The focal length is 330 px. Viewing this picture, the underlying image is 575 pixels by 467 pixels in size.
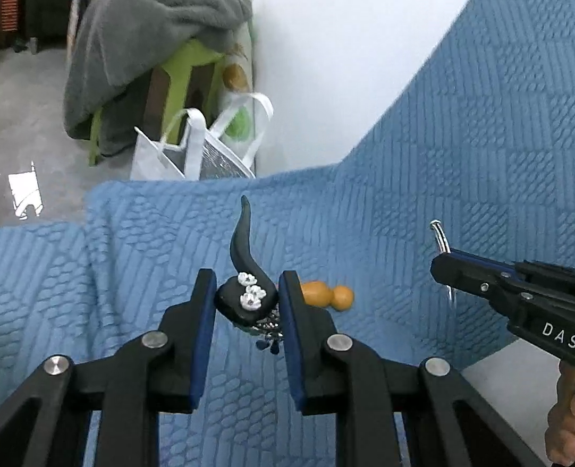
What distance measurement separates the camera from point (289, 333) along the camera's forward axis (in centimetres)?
9.3

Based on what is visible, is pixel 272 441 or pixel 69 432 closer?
pixel 69 432

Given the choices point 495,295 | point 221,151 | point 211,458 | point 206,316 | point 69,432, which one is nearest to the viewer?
point 69,432

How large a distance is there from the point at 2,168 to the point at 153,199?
745 mm

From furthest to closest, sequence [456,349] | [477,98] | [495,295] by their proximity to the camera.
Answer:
[456,349] → [477,98] → [495,295]

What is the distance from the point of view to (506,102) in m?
0.294

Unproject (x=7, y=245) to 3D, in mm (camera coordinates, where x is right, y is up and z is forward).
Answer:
(-257, -20, 221)

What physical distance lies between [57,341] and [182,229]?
170 millimetres

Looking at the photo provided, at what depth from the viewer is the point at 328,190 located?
1.522 ft

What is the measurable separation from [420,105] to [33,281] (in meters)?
0.471

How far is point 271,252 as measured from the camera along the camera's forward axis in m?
0.361

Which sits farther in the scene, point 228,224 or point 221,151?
point 221,151

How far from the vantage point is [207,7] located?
489 mm

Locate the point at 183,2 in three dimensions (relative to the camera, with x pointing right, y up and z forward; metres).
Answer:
(-0.185, 0.431, 0.478)

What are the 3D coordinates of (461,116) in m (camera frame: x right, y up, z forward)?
(0.218, 0.134, 0.342)

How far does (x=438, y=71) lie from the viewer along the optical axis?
34.7 cm

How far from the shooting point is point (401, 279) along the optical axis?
414 mm

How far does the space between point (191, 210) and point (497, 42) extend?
0.415m

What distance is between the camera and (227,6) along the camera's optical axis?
50.4 cm

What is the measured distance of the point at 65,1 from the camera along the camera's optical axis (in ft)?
2.701

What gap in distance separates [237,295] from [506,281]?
0.131m

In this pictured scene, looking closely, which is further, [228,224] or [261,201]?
[261,201]

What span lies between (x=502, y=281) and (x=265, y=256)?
25.2 centimetres
